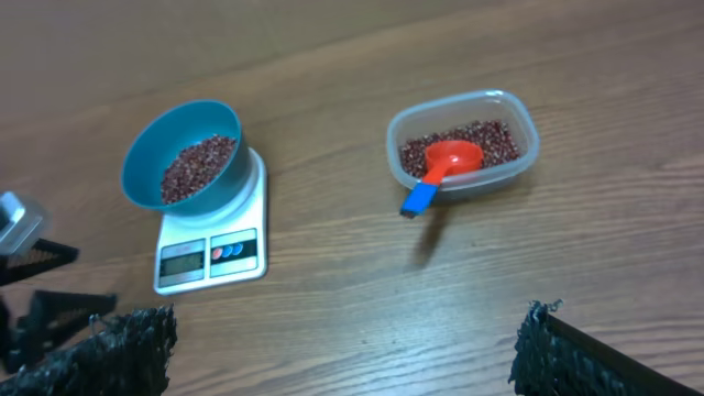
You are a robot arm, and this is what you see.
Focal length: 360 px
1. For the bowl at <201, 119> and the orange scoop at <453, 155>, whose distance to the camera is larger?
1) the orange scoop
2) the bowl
2) the bowl
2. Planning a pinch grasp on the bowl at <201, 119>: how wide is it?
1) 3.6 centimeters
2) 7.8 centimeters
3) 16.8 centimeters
3) 16.8 centimeters
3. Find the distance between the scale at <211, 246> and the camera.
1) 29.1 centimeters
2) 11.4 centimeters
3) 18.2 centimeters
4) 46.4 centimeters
4) 46.4 centimeters
